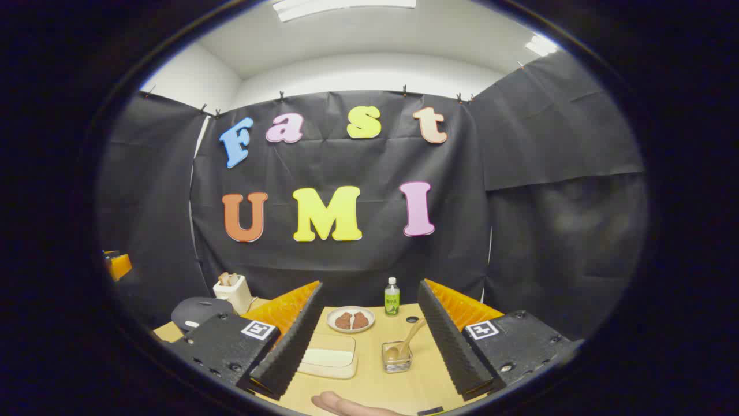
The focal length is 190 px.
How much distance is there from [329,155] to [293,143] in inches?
9.93

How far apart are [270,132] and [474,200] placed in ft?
4.29

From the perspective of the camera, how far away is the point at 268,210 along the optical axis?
0.92m

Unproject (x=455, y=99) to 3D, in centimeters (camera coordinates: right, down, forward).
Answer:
(61.0, -91.0, 100.3)

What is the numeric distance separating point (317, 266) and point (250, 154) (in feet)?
2.80

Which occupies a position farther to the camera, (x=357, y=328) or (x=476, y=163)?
(x=476, y=163)

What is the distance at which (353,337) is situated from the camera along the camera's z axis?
54.5cm

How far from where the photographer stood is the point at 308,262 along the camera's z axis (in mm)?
924

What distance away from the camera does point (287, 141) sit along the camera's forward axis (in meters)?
0.95

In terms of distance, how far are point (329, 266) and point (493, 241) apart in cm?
94.3

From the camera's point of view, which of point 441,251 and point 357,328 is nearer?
point 357,328

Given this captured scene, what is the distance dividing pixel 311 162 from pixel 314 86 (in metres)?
0.73

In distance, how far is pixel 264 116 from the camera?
0.93 m

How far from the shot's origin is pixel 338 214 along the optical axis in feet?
3.13

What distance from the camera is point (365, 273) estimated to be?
3.068ft

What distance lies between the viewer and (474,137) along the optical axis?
0.96 m

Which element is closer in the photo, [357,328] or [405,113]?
[357,328]

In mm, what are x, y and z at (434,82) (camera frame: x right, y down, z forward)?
(518, -1175, 1088)

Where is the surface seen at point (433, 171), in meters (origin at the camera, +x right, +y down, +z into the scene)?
(0.349, -0.249, 0.959)

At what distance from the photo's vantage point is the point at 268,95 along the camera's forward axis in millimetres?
985

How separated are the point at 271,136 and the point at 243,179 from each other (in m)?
0.34
